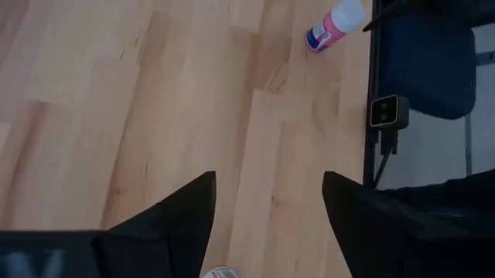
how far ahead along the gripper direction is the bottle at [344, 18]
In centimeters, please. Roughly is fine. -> roughly 24 centimeters
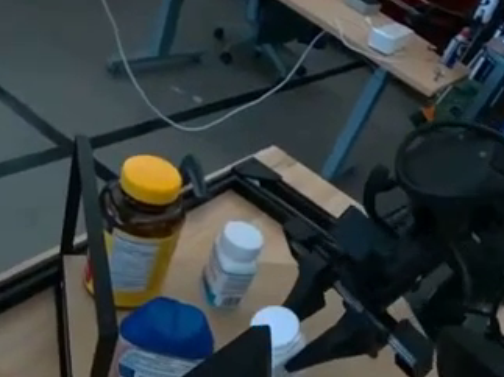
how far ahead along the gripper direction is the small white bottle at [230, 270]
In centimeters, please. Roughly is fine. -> roughly 35 centimeters
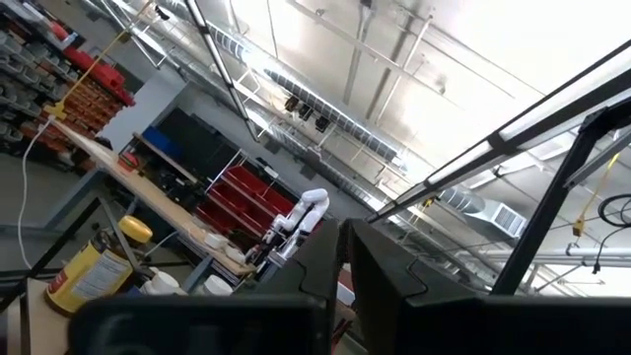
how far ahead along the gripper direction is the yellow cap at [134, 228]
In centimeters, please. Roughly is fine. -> roughly 31 centimeters
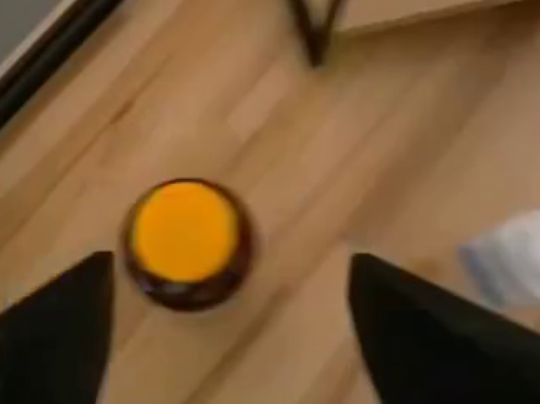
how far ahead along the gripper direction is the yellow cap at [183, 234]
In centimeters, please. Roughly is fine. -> roughly 13 centimeters
